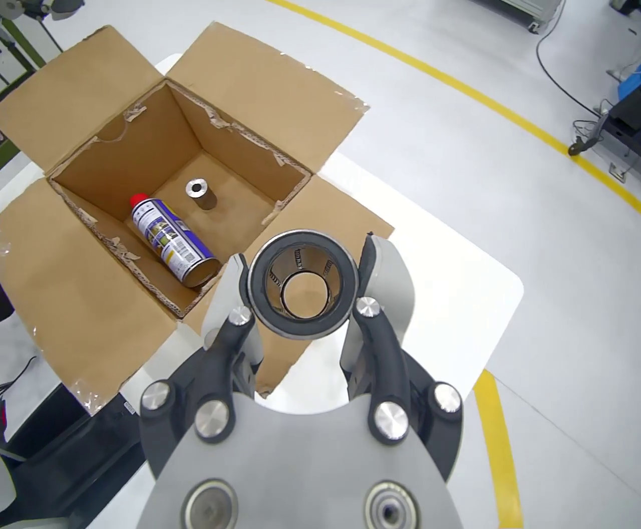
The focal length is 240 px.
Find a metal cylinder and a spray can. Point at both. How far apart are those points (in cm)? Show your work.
Metal cylinder: at (200, 195), depth ~ 41.4 cm
Spray can: at (170, 241), depth ~ 37.2 cm
Offset in the image plane ~ 8.7 cm
Depth offset = 41.4 - 37.2 = 4.2 cm
Distance = sqrt(offset in the image plane**2 + depth offset**2) = sqrt(8.7**2 + 4.2**2) = 9.7 cm
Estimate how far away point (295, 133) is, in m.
0.32
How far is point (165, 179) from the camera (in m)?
0.48
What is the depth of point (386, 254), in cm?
10.5
